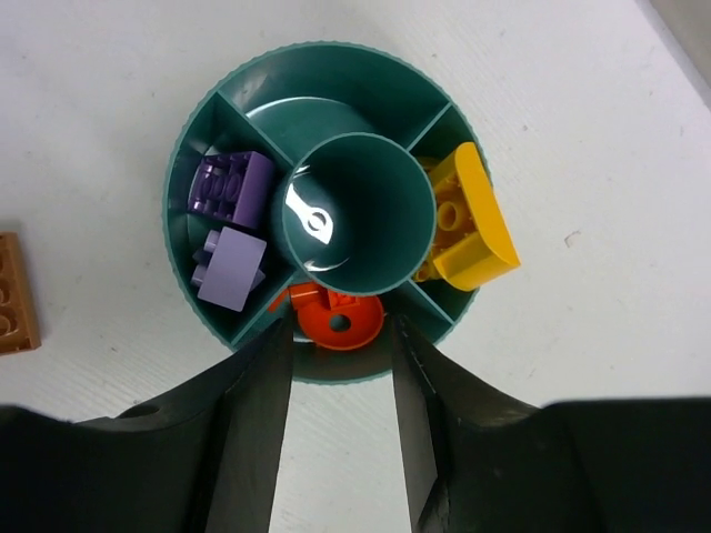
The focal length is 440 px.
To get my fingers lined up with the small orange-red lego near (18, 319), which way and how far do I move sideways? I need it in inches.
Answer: left: 6.9 inches
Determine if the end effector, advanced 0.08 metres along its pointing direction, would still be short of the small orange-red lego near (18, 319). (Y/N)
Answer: N
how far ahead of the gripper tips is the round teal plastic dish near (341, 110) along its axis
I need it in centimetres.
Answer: 15.2 centimetres
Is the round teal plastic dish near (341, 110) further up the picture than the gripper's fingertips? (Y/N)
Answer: Y
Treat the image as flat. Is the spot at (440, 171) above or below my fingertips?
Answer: above
